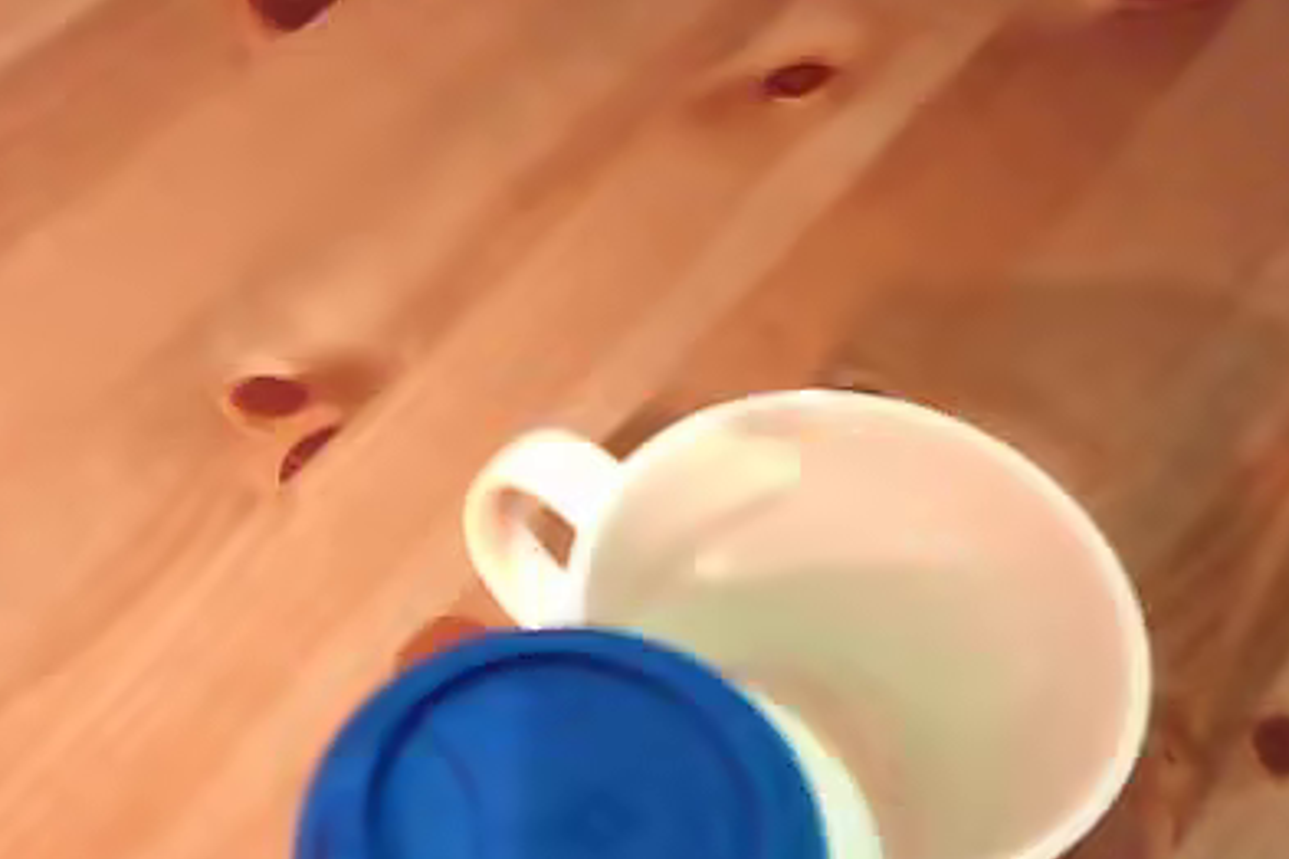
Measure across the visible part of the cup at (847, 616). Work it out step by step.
True span ~ 8.2 cm
Edge pixels: (670, 428), (1066, 847)
Span in pixels = sqrt((1066 - 670)**2 + (847 - 428)**2) = 577 px
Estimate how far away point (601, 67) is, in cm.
38.4
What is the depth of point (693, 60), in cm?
38.6
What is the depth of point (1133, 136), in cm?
37.7
